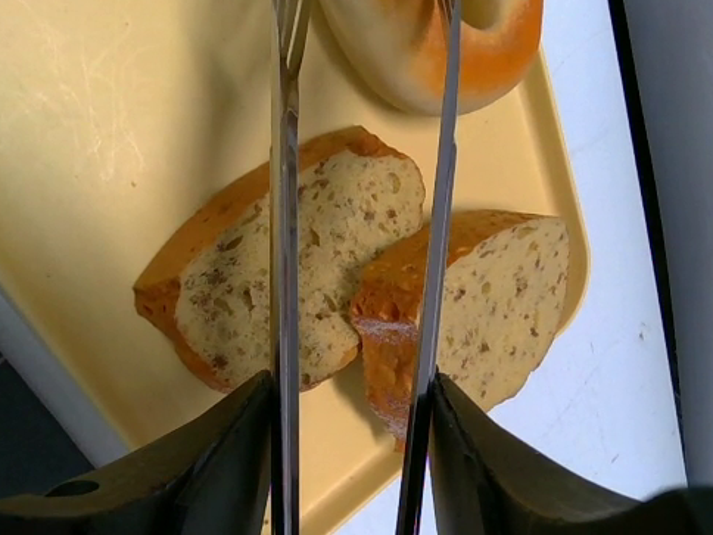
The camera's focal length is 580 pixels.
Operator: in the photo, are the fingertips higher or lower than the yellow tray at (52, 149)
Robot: lower
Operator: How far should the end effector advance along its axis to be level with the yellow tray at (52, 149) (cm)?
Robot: 6 cm
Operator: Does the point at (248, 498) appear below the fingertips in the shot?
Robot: yes
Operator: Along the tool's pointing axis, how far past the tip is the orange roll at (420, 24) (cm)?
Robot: 10 cm
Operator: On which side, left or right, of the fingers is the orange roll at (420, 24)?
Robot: right
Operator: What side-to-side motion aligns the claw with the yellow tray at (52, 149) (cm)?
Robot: 9 cm left
